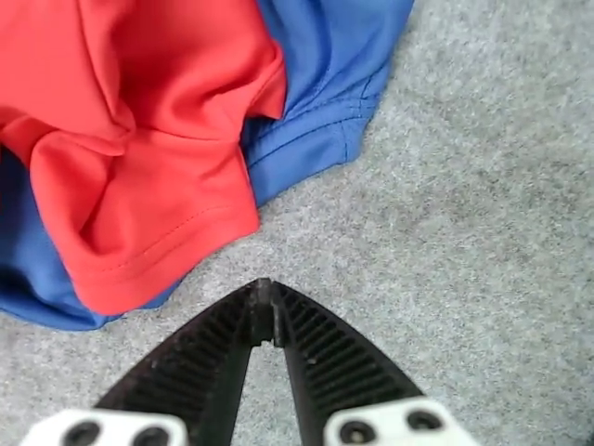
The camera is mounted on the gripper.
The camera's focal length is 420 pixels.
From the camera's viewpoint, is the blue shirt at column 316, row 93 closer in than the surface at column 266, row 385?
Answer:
yep
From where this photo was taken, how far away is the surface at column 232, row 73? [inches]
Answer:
about 5.5 in
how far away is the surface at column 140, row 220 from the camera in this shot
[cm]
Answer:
about 15.5 cm
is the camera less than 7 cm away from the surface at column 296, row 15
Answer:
nope
